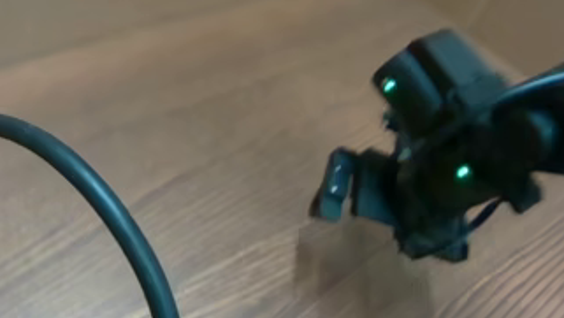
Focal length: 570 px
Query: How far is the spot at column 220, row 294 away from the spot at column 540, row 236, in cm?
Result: Somewhere around 41.7 centimeters.
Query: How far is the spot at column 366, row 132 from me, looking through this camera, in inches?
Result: About 31.1 inches.
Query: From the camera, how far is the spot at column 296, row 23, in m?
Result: 0.919 meters or so.
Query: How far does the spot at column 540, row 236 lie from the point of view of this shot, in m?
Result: That's 0.750 meters.
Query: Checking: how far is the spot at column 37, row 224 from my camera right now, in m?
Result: The camera is 0.551 meters from the spot at column 37, row 224.
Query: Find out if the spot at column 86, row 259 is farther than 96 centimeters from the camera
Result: No
